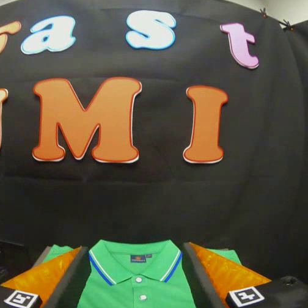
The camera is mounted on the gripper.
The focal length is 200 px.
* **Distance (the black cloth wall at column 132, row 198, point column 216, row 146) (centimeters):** 39
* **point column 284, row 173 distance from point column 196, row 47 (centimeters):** 74
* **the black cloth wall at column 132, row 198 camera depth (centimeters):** 70
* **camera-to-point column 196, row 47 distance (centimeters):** 67
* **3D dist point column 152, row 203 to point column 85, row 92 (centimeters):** 52
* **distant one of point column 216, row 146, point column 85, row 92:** point column 216, row 146
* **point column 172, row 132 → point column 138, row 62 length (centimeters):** 32
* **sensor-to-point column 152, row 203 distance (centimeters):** 71
